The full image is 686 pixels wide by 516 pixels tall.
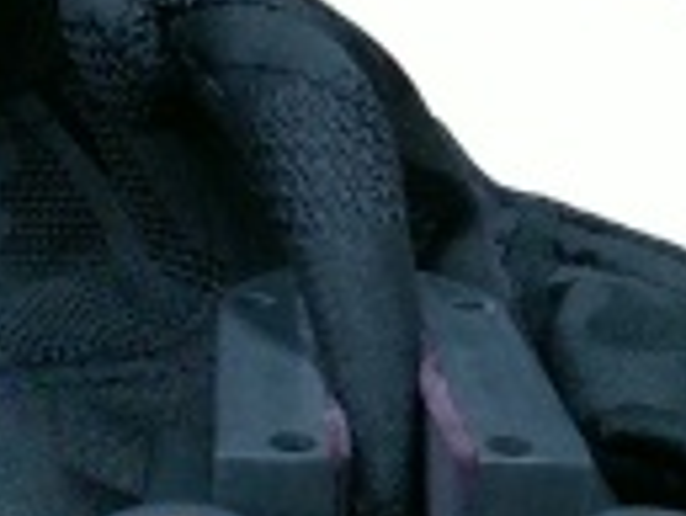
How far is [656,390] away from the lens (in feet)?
0.320

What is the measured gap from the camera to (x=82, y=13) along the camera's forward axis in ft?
0.355

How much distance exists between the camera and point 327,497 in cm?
7.8

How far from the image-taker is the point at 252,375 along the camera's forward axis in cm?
8.7

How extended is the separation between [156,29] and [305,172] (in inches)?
0.86

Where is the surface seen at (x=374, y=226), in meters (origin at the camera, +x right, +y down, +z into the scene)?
(0.002, -0.002, 0.096)

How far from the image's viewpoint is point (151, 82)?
10.6cm

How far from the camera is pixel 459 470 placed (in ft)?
0.256

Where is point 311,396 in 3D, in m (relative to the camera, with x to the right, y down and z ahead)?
(-0.003, 0.010, 0.086)

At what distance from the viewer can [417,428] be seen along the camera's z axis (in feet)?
0.295

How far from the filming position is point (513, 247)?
124 mm

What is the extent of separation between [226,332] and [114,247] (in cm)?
2.2

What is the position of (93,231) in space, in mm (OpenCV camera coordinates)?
(-25, -3, 112)

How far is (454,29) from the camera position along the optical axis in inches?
21.36
